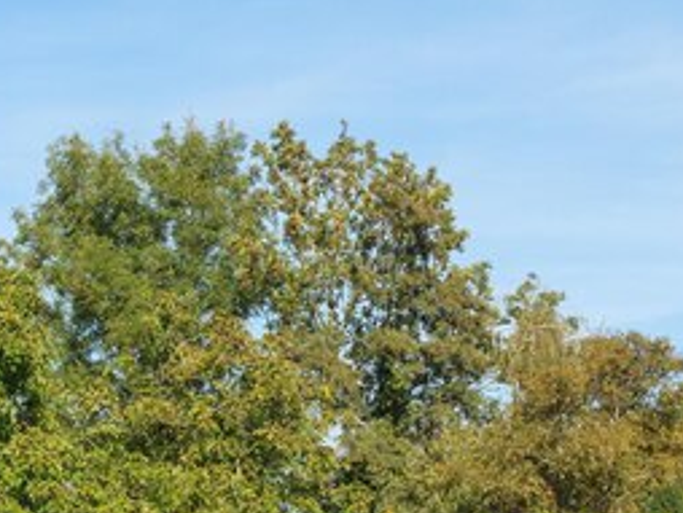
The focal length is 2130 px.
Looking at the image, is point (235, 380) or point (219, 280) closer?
point (235, 380)

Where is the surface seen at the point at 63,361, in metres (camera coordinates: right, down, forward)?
(-8.05, 3.04, 61.77)

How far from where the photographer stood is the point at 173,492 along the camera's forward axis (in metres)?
48.3

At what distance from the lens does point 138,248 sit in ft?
209

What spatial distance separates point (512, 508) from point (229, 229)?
52.2 ft

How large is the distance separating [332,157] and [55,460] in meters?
20.9

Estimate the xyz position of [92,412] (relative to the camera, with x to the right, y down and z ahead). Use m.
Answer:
(-6.11, 3.83, 52.38)

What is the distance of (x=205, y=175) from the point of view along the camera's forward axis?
6584 centimetres

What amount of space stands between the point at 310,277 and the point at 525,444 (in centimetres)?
1017

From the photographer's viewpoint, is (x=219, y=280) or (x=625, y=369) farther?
(x=219, y=280)

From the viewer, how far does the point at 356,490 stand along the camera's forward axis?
179ft

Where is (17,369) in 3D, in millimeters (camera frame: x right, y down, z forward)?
(-6410, 2236, 42262)

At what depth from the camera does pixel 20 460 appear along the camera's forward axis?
4098 cm

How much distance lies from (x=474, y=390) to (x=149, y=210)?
11914 millimetres

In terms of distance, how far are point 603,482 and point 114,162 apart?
20.4 metres

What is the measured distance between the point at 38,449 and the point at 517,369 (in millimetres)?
16379

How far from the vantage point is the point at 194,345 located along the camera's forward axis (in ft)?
177

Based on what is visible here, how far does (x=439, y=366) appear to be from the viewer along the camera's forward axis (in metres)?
59.3

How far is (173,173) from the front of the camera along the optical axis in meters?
64.5

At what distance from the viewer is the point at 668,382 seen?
54.4 m
